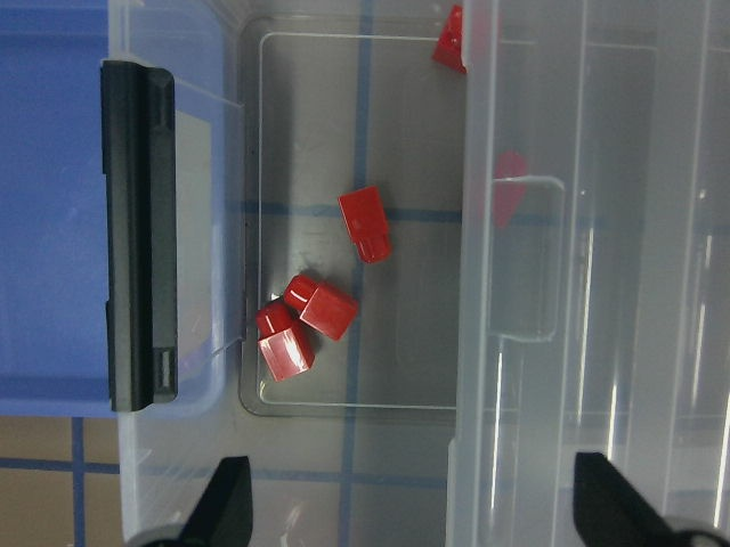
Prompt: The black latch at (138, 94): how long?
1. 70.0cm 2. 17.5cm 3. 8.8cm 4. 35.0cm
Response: 2.

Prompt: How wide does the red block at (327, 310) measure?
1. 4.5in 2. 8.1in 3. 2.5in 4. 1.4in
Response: 4.

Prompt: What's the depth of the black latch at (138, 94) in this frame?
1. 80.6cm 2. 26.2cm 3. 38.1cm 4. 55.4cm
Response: 2.

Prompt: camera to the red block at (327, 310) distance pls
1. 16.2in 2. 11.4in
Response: 1.

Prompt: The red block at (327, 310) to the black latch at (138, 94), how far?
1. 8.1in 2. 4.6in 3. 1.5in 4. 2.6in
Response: 1.

